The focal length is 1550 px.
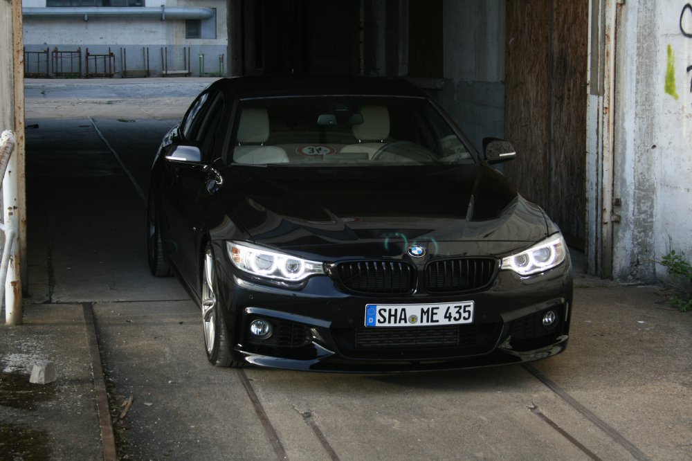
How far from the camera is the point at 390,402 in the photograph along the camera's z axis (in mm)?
7615

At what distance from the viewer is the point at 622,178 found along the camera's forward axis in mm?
11800

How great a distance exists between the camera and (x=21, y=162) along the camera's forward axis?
996 cm

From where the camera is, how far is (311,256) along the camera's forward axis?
7.31m

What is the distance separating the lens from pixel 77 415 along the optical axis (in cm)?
712

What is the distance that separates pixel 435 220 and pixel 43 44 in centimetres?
7428

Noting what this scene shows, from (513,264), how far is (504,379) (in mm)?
864

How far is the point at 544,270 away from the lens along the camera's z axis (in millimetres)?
7719

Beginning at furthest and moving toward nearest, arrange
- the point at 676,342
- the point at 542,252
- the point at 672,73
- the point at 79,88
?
the point at 79,88 → the point at 672,73 → the point at 676,342 → the point at 542,252

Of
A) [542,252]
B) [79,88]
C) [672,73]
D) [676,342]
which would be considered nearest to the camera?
[542,252]

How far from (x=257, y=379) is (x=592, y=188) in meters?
4.75

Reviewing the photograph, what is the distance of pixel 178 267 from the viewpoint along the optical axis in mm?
9975

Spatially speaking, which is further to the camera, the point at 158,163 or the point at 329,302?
the point at 158,163

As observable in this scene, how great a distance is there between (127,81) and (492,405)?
204 feet

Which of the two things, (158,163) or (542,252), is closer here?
(542,252)

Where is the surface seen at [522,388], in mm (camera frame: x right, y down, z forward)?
(909, 813, 7971)

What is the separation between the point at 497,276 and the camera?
24.5 feet

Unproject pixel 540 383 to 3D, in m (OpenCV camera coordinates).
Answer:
(1.02, 0.80, 8.11)

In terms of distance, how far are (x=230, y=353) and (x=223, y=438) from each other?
864 mm

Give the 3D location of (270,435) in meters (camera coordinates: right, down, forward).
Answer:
(-0.34, 0.92, 6.92)

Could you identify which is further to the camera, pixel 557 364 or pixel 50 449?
pixel 557 364

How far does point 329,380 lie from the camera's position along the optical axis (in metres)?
8.11

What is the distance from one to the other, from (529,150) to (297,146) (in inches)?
246
